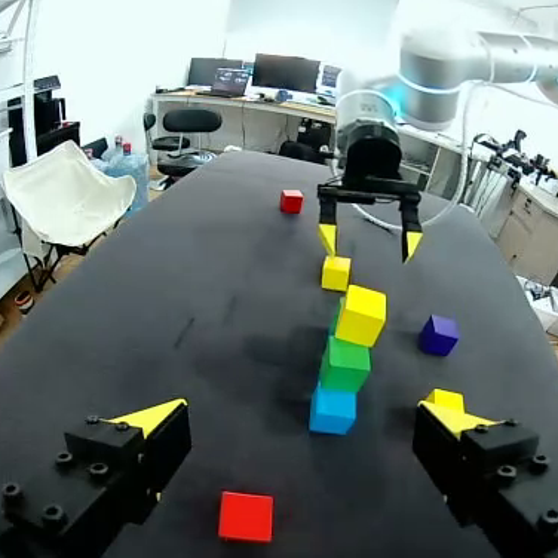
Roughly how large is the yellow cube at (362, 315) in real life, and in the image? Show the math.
Physical size ≈ 4.1 cm
Endpoints: (355, 343), (369, 290)
Size in the image = √((369 - 355)² + (343 - 290)²) = 55 px
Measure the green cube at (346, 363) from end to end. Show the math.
Physical size ≈ 3.6 cm
Endpoints: (339, 389), (352, 343)
Size in the image = √((352 - 339)² + (389 - 343)²) = 48 px
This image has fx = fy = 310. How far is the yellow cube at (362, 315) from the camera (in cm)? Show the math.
Distance from the camera = focal length · physical size / size in the image = 310 · 4.1 / 55 = 23.1 cm
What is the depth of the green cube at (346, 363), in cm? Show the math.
Distance from the camera = focal length · physical size / size in the image = 310 · 3.6 / 48 = 23.2 cm
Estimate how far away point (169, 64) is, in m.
2.216
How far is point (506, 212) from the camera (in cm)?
186.9
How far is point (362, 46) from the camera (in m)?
2.319
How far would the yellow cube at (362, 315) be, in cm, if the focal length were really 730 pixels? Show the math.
Distance from the camera = focal length · physical size / size in the image = 730 · 4.1 / 55 = 54.4 cm
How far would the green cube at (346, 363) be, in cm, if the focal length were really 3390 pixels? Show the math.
Distance from the camera = focal length · physical size / size in the image = 3390 · 3.6 / 48 = 254.2 cm
